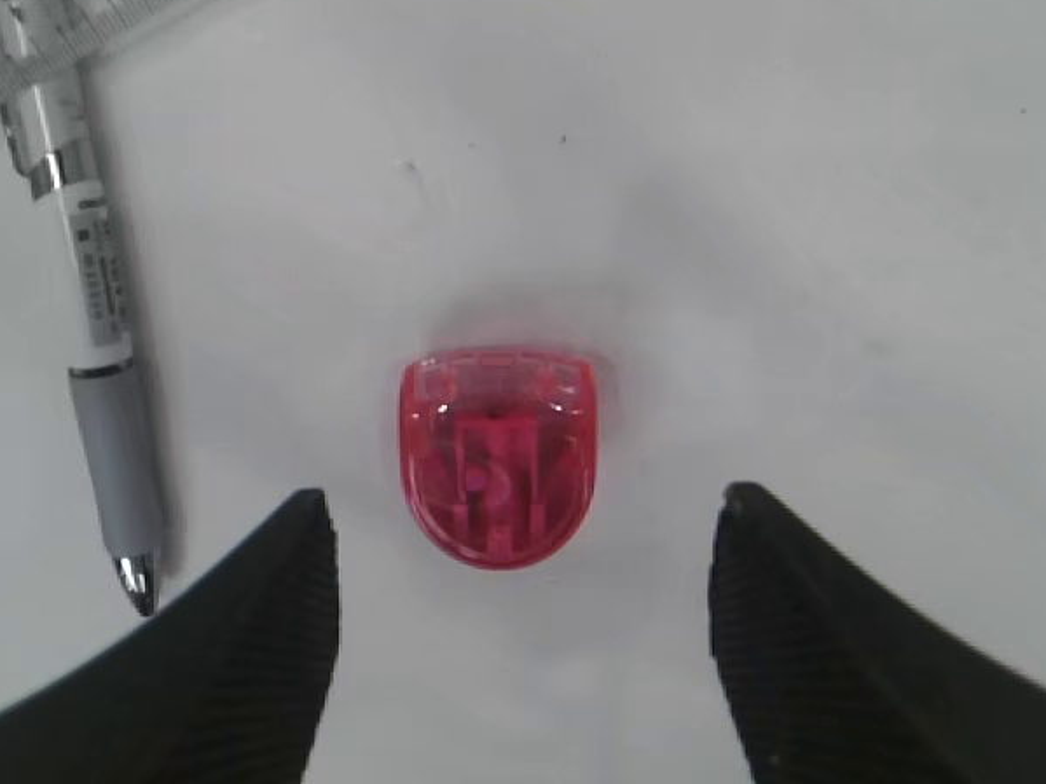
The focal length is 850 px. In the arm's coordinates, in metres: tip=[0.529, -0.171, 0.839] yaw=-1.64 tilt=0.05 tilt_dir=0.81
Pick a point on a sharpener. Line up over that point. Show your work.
Sharpener: pixel (496, 454)
Spot straight below the gripper: (522, 392)
Error right in the image ≈ -0.004 m
Error up in the image ≈ -0.011 m
Image right, in the arm's axes = (cos(yaw), sin(yaw)) = (cos(-1.64), sin(-1.64)) = (-0.069, -0.998)
Image up, in the arm's axes = (-sin(yaw), cos(yaw)) = (0.998, -0.069)
Move = error right * image right + error up * image up = -0.004 * (-0.069, -0.998) + (-0.011) * (0.998, -0.069) = (-0.011, 0.005) m
Goal = tip + move = (0.529, -0.171) + (-0.011, 0.005) = (0.518, -0.166) m
Length of the move = sqrt((-0.011)^2 + 0.005^2) = 0.012 m
Lined up before the move (within 0.02 m)? 0.012 < 0.02, so yes
